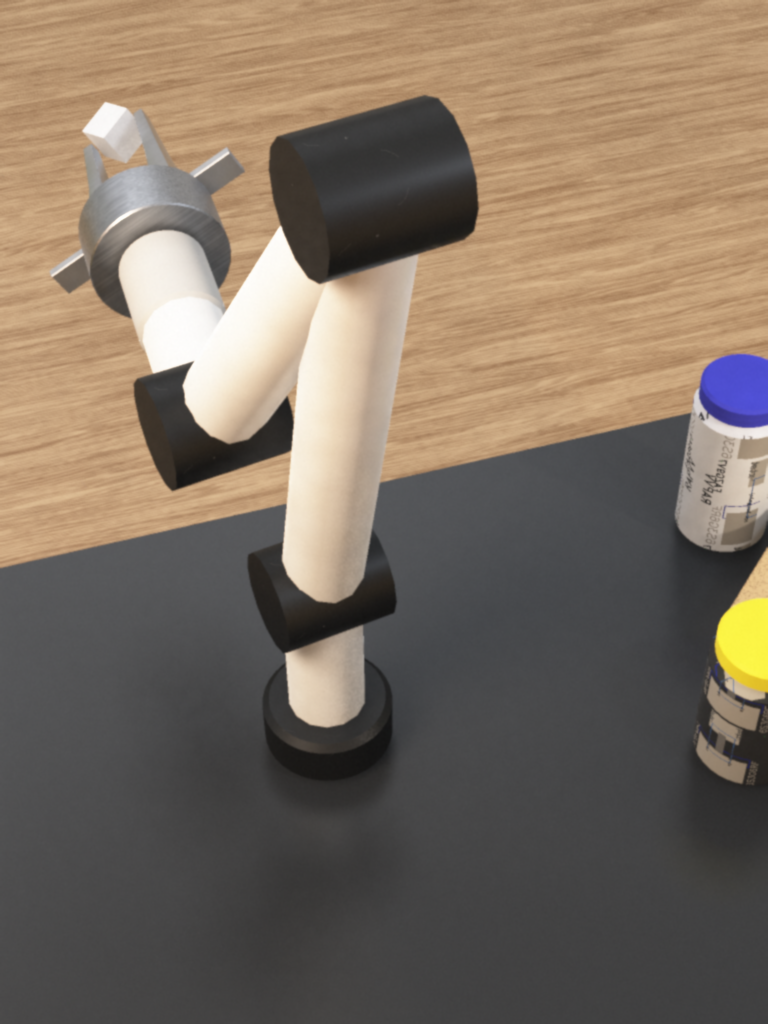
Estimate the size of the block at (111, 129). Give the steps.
True span ~ 3.1 cm
Endpoints: (95, 116), (136, 148)
Span in the image = sqrt((136 - 95)**2 + (148 - 116)**2) = 52 px
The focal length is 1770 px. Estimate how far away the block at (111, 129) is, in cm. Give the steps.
Depth = focal length * true span / span in the image = 1770 * 3.1 / 52 = 105.5 cm
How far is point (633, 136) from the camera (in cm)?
270.4
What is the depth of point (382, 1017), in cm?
93.9
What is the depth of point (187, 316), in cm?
90.8
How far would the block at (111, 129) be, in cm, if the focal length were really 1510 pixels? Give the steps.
Depth = focal length * true span / span in the image = 1510 * 3.1 / 52 = 90.0 cm
